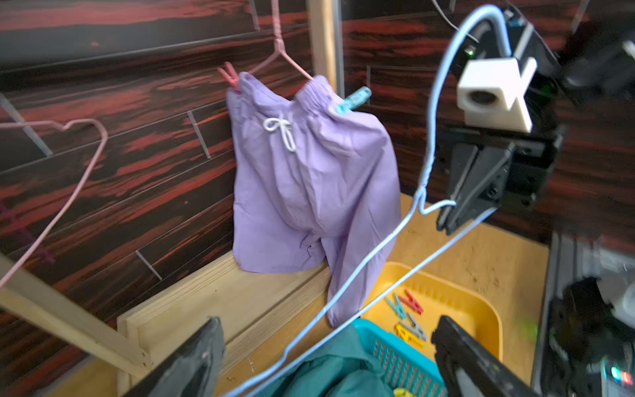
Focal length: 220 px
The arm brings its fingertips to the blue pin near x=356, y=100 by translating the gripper 45 millimeters right, 64 millimeters up and 291 millimeters forward.
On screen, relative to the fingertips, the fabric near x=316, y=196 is higher.
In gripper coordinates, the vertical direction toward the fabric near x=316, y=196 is down.
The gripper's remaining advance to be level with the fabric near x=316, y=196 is 297 millimeters.
